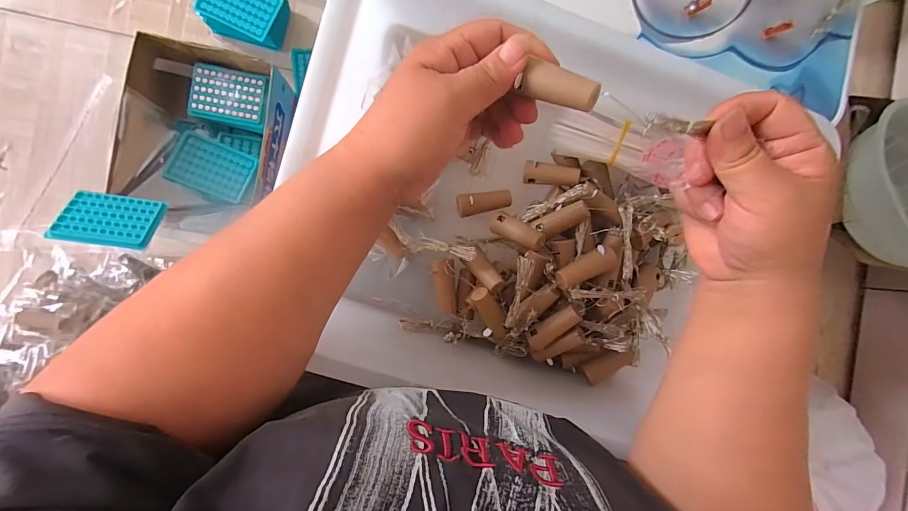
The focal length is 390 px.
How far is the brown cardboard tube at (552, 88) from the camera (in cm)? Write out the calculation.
Opposite edges: (521, 74), (598, 99)
True size ≈ 4.4 cm
Apparent size = √((598 − 521)² + (99 − 74)²) = 81 px
Depth = focal length × true size / apparent size = 390 × 4.4 / 81 = 21.2 cm
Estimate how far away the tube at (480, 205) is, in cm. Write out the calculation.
Opposite edges: (456, 206), (512, 200)
True size ≈ 5.2 cm
Apparent size = √((512 − 456)² + (206 − 200)²) = 56 px
Depth = focal length × true size / apparent size = 390 × 5.2 / 56 = 36.2 cm
